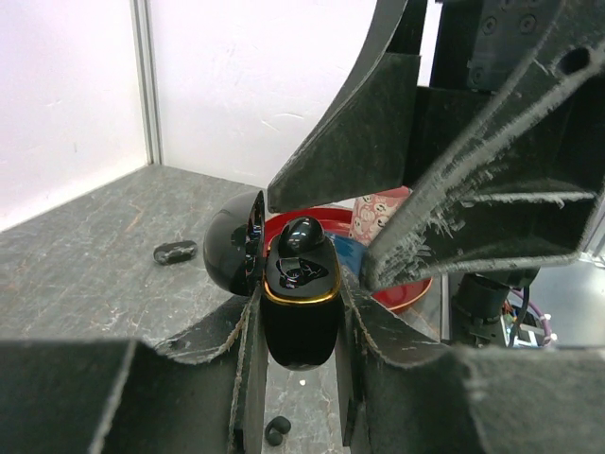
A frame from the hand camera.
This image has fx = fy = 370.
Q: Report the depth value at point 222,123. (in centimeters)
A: 86.6 cm.
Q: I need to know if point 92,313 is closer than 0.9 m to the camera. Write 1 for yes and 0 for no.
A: 1
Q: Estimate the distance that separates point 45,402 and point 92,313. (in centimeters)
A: 51.5 cm.
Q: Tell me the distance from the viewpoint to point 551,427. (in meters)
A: 0.030 m.
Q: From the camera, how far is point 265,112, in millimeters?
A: 822 mm.
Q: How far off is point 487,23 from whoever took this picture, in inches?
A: 5.6 in.
